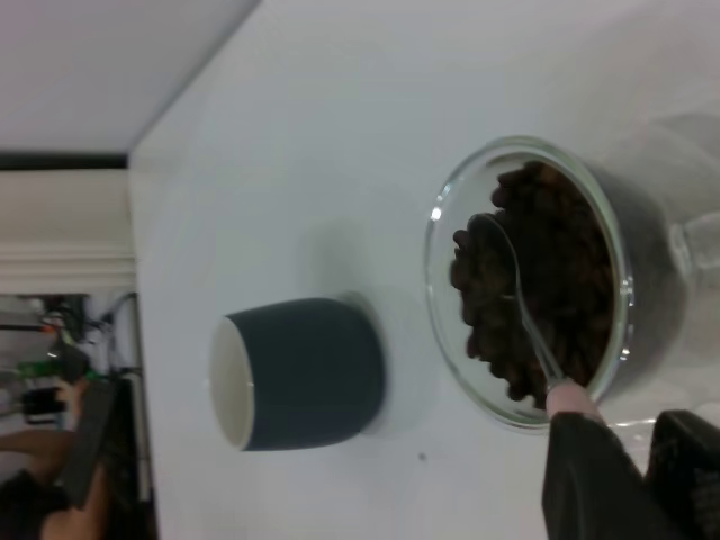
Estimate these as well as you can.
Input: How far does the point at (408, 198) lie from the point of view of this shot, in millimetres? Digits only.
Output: 387
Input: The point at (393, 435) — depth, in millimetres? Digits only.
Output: 417
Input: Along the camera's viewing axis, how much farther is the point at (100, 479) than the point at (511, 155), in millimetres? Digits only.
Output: 1378
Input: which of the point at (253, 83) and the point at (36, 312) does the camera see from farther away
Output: point at (36, 312)
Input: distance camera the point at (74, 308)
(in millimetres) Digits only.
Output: 1948
